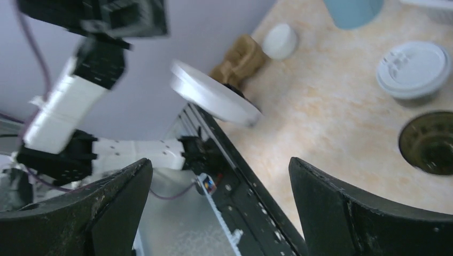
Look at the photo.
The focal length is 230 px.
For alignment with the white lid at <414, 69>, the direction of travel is right.
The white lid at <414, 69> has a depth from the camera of 13.2 in.
